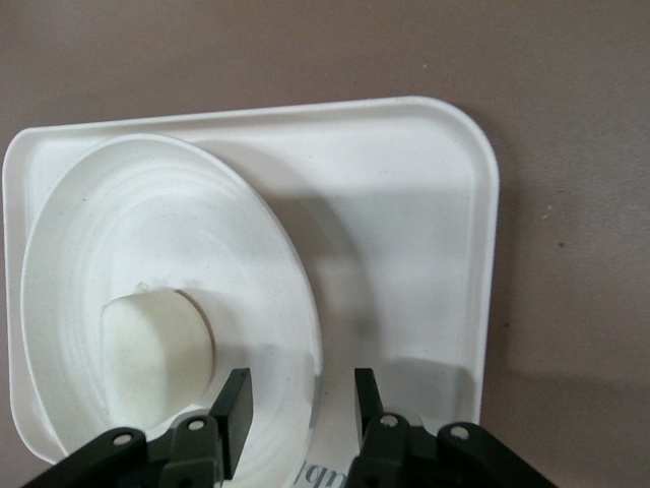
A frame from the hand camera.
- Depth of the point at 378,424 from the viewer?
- 114 mm from the camera.
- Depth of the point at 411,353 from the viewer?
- 164 mm from the camera.
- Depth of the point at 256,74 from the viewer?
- 189 mm from the camera.
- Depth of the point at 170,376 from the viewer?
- 174 mm from the camera.
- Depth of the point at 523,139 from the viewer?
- 144 mm from the camera.
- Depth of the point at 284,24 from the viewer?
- 181 mm from the camera.
